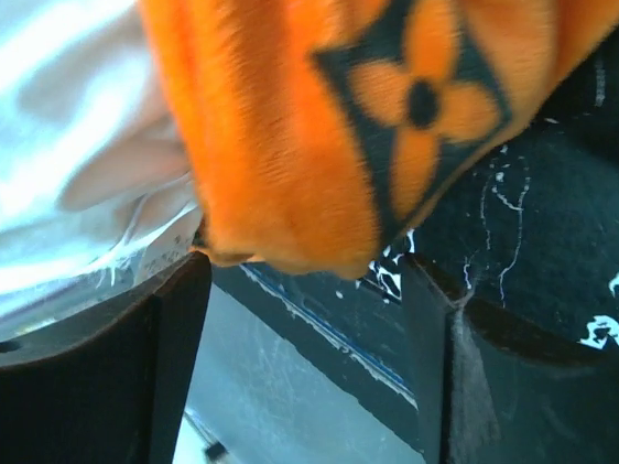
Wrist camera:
Determine how far the end effector tips are from the orange pillowcase at (x=367, y=53). Roughly is fine. 0.07 m
